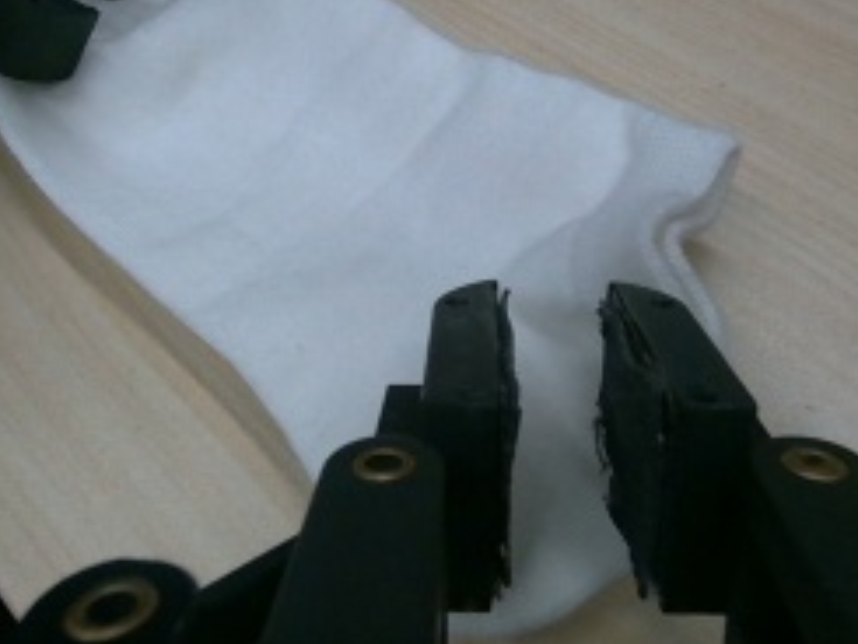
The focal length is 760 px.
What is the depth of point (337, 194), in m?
0.154
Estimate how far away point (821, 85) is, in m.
0.156
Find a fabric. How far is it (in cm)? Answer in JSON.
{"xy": [320, 166], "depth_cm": 15.9}
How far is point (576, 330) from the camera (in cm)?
11.1
